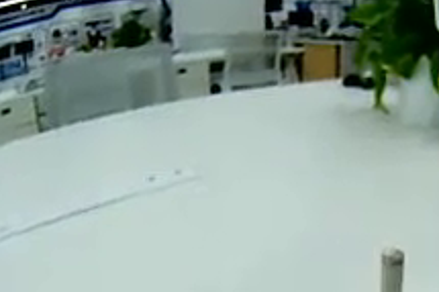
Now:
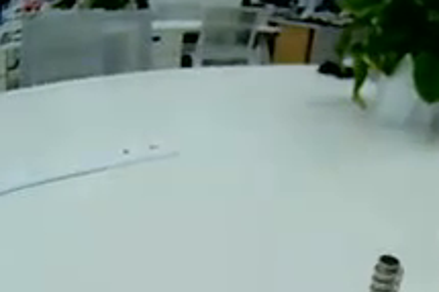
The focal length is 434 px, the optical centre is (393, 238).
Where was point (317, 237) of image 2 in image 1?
[338, 243]
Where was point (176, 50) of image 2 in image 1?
[204, 79]
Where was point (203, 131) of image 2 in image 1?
[227, 153]
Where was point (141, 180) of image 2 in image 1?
[166, 205]
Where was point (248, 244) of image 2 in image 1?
[269, 255]
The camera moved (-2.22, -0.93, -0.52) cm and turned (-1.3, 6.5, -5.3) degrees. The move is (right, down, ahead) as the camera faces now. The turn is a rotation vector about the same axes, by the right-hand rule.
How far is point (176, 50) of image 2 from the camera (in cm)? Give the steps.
In image 1: (204, 79)
Lens distortion: too large to triangulate
Depth by eye ≈ 226.7 cm
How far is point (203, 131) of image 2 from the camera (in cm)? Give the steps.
In image 1: (227, 153)
Lens distortion: too large to triangulate
Depth by eye ≈ 53.5 cm
